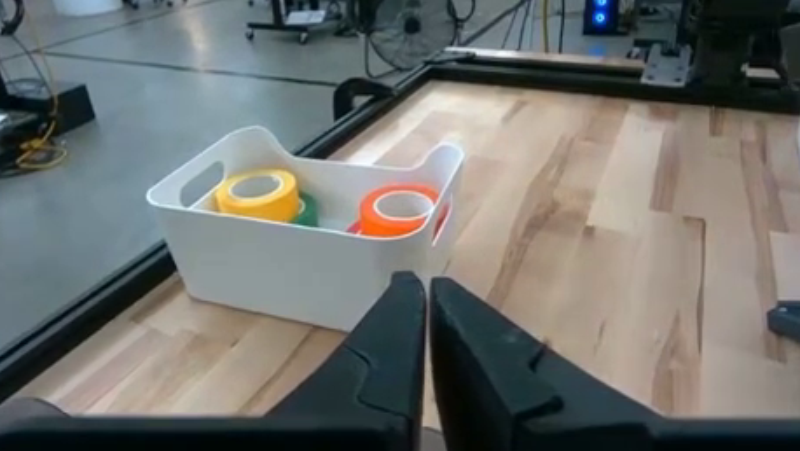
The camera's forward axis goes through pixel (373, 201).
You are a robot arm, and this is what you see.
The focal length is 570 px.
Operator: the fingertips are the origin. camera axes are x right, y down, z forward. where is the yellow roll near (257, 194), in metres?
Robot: (-0.101, -0.023, 0.337)
